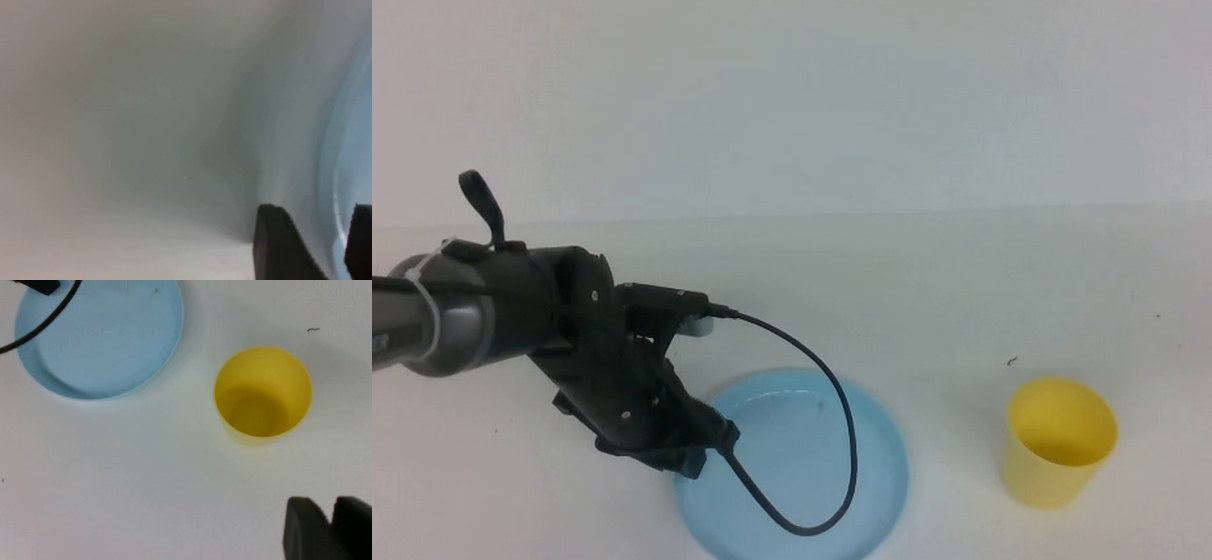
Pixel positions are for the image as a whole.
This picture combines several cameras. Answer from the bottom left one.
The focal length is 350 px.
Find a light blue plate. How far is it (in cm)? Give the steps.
Position in the image: (99, 335)
Endpoints: (32, 339), (178, 339)
Apparent size = 178 - 32 = 146 px
Physical size ≈ 17.3 cm
Depth = focal length × physical size / apparent size = 350 × 17.3 / 146 = 41.5 cm
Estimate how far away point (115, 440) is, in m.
0.38
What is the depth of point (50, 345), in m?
0.42
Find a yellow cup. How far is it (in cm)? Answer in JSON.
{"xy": [262, 394], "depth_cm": 35.9}
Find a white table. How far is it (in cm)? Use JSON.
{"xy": [116, 478], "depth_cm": 37.4}
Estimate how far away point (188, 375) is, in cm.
39.2
